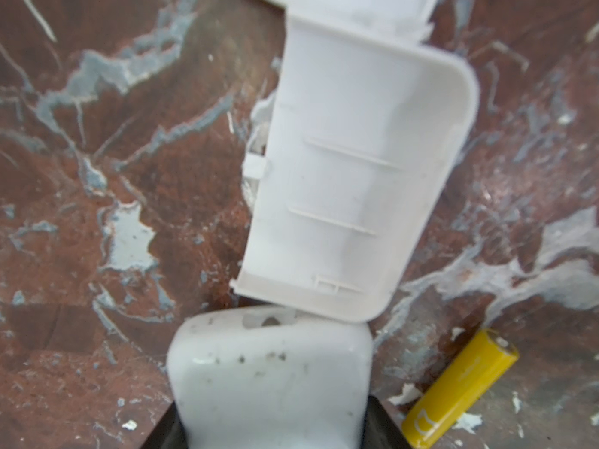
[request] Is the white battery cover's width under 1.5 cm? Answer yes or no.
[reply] No
